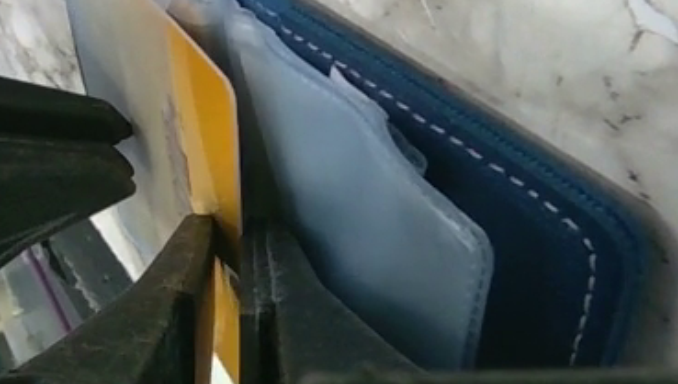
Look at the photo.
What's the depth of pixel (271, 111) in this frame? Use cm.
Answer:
Maybe 11.9 centimeters.
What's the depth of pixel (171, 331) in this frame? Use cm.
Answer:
Maybe 9.1 centimeters.
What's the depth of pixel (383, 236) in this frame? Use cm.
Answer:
Maybe 10.5 centimeters.
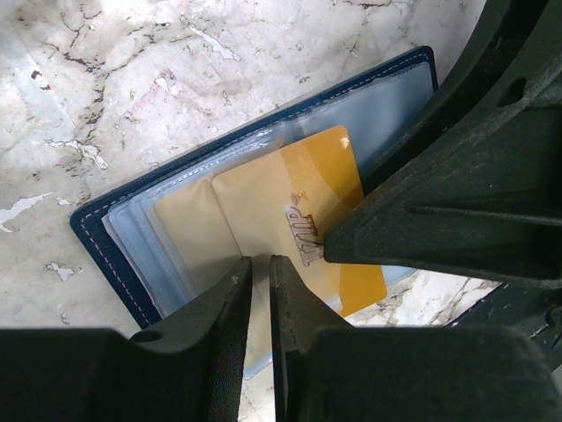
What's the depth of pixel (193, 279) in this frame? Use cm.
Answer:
Maybe 14.3 centimeters.
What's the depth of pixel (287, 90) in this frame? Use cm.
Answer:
Maybe 14.8 centimeters.
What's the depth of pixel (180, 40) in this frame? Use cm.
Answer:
Maybe 12.7 centimeters.
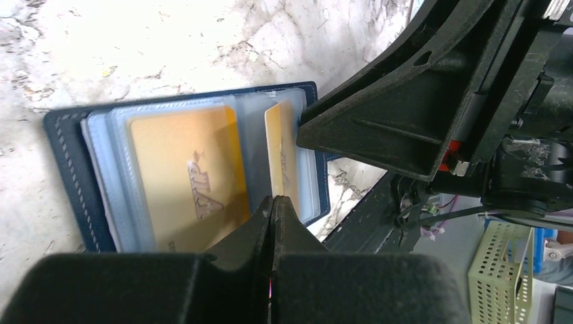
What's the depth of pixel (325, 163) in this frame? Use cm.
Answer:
Maybe 22.9 centimeters.
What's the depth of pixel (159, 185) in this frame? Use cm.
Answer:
Maybe 13.4 centimeters.
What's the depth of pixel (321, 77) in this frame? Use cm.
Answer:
Maybe 22.2 centimeters.
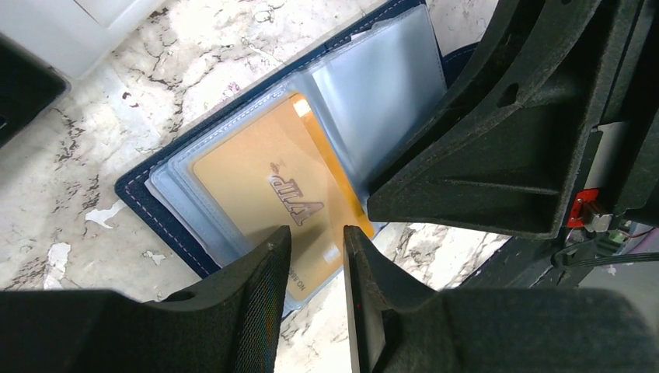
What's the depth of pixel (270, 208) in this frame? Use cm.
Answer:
Maybe 14.5 centimeters.
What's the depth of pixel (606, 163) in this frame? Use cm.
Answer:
Maybe 12.2 centimeters.
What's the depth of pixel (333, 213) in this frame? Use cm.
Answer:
Maybe 16.2 centimeters.
